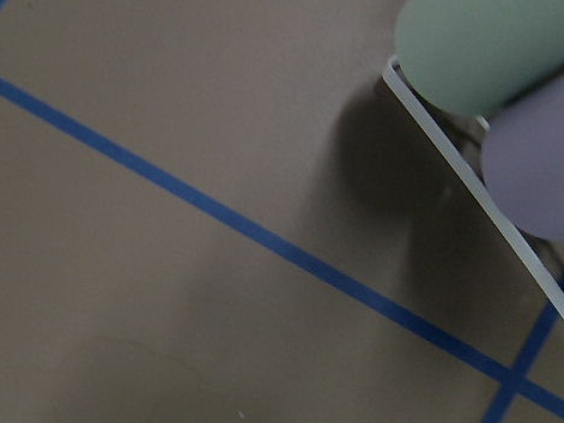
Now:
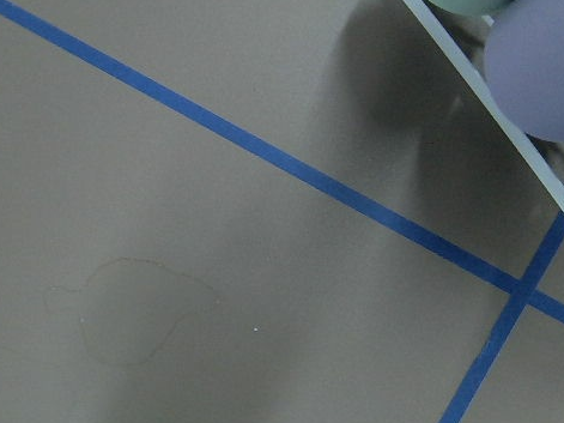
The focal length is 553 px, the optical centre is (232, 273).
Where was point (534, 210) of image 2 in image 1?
[523, 300]
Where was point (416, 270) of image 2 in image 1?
[407, 357]
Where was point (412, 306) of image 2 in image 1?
[404, 394]
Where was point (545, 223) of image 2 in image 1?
[534, 313]
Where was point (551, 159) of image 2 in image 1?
[541, 253]
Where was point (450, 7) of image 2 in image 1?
[443, 105]
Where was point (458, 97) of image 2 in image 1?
[448, 188]
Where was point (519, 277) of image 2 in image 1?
[509, 366]
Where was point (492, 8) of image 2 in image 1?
[484, 109]
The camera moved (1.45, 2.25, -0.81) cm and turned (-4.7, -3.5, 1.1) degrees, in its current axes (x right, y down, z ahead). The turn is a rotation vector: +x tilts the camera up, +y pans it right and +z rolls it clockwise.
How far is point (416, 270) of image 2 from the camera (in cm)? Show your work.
In image 1: (407, 357)
Lens distortion: small
With the camera's turn undone = (407, 357) rotated by (4.7, 3.5, -1.1) degrees = (444, 309)
Parallax in y = 309 - 270 = 39 px
Pixels from centre = 309 - 273 = 36 px
Depth = (focal length * move down - pixels from centre * move ahead) / parallax = (553 * 2.25 - 36 * (-0.81)) / 39 = (1244.25 - (-29.16)) / 39 = 1273.41 / 39 = 32.7 cm
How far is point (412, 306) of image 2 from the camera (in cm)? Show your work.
In image 1: (404, 394)
Lens distortion: small
With the camera's turn undone = (404, 394) rotated by (4.7, 3.5, -1.1) degrees = (441, 346)
Parallax in y = 346 - 306 = 40 px
Pixels from centre = 346 - 273 = 73 px
Depth = (focal length * move down - pixels from centre * move ahead) / parallax = (553 * 2.25 - 73 * (-0.81)) / 40 = (1244.25 - (-59.13)) / 40 = 1303.38 / 40 = 32.6 cm
